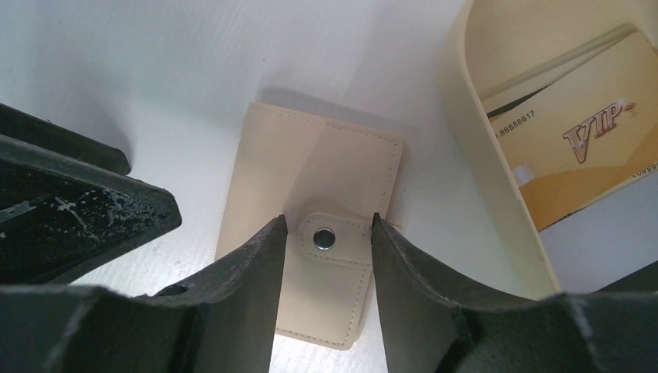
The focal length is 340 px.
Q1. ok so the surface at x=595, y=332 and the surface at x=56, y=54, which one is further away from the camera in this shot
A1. surface at x=56, y=54

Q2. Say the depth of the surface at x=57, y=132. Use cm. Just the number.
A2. 14.6

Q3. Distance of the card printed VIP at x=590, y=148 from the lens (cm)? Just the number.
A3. 14.8

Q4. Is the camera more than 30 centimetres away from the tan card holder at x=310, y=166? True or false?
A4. False

